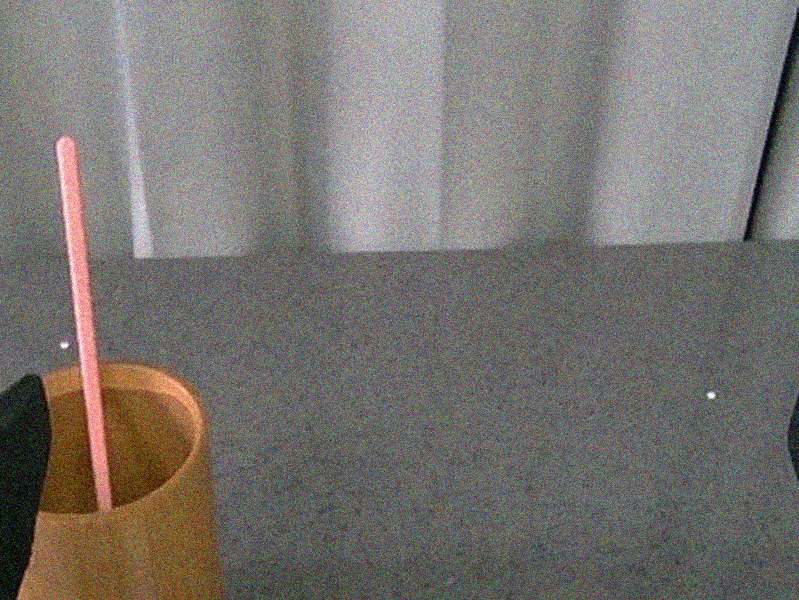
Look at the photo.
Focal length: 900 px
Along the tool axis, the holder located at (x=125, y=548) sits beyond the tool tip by 0.13 m.
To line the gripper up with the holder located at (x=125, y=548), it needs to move 0.08 m to the left.
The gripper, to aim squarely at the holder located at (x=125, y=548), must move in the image down.
